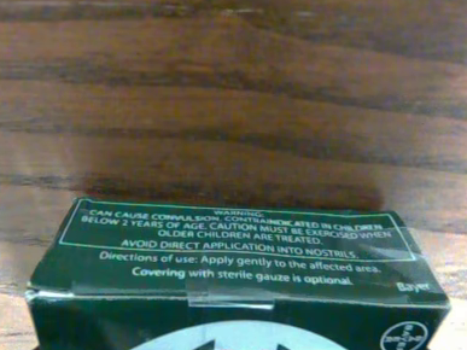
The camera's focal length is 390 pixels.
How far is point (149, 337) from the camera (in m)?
0.06
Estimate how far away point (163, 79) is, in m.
0.07
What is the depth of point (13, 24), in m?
0.06
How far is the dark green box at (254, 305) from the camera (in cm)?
5.8
